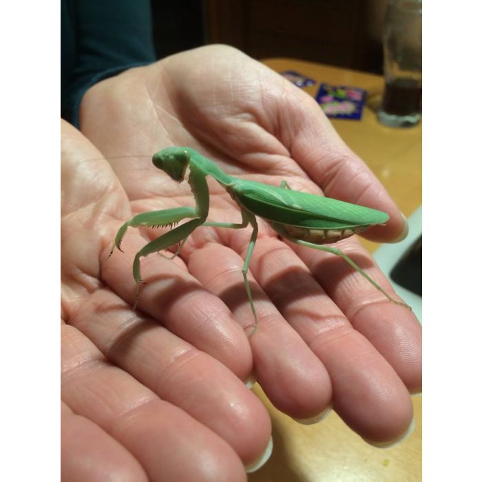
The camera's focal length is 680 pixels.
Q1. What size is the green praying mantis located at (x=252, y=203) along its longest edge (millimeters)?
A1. 70 mm

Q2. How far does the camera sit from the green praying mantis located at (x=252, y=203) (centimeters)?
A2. 18.4 cm

